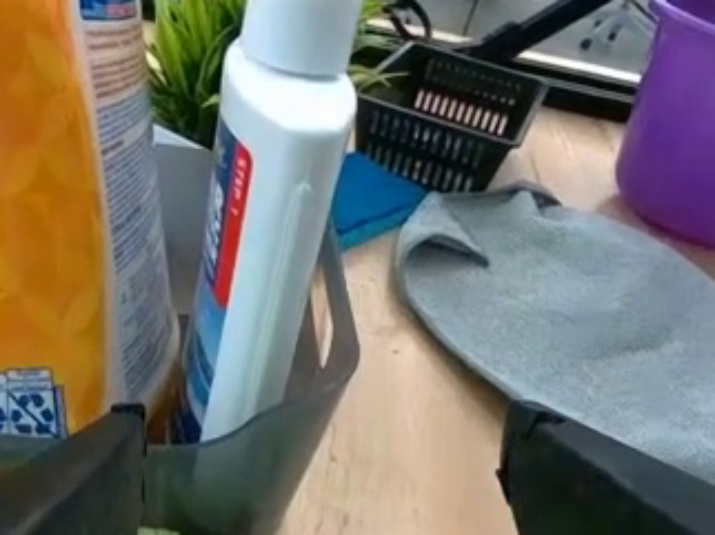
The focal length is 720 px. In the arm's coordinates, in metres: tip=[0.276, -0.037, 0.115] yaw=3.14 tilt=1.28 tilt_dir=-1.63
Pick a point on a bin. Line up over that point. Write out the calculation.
Bin: at (254, 473)
Spot straight below the gripper: below the image
Offset right in the image ~ 0.001 m
Offset up in the image ~ 0.065 m
Image right, in the arm's axes = (cos(yaw), sin(yaw)) = (cos(3.14), sin(3.14)) = (-1.000, 0.002)
Image up, in the arm's axes = (-sin(yaw), cos(yaw)) = (-0.002, -1.000)
Move = offset right * image right + offset up * image up = 0.001 * (-1.000, 0.002) + 0.065 * (-0.002, -1.000) = (-0.001, -0.065) m
New position = tip + move = (0.276, -0.037) + (-0.001, -0.065) = (0.275, -0.102) m
Distance to move = sqrt((-0.001)**2 + (-0.065)**2) = 0.065 m
Already lined up (within 0.02 m)? 0.065 >= 0.02, so no
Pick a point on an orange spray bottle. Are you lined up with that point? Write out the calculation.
Orange spray bottle: at (25, 167)
Spot straight below the gripper: below the image
Offset right in the image ~ -0.070 m
Offset up in the image ~ 0.091 m
Image right, in the arm's axes = (cos(yaw), sin(yaw)) = (cos(3.14), sin(3.14)) = (-1.000, 0.002)
Image up, in the arm's axes = (-sin(yaw), cos(yaw)) = (-0.002, -1.000)
Move = offset right * image right + offset up * image up = -0.070 * (-1.000, 0.002) + 0.091 * (-0.002, -1.000) = (0.070, -0.091) m
New position = tip + move = (0.276, -0.037) + (0.070, -0.091) = (0.346, -0.128) m
Distance to move = sqrt(0.070**2 + (-0.091)**2) = 0.115 m
Lined up (within 0.02 m)? 0.115 >= 0.02, so no
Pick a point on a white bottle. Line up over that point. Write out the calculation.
White bottle: at (269, 167)
Spot straight below the gripper: below the image
Offset right in the image ~ -0.010 m
Offset up in the image ~ 0.073 m
Image right, in the arm's axes = (cos(yaw), sin(yaw)) = (cos(3.14), sin(3.14)) = (-1.000, 0.002)
Image up, in the arm's axes = (-sin(yaw), cos(yaw)) = (-0.002, -1.000)
Move = offset right * image right + offset up * image up = -0.010 * (-1.000, 0.002) + 0.073 * (-0.002, -1.000) = (0.010, -0.073) m
New position = tip + move = (0.276, -0.037) + (0.010, -0.073) = (0.286, -0.110) m
Distance to move = sqrt(0.010**2 + (-0.073)**2) = 0.074 m
Already lined up (within 0.02 m)? 0.074 >= 0.02, so no
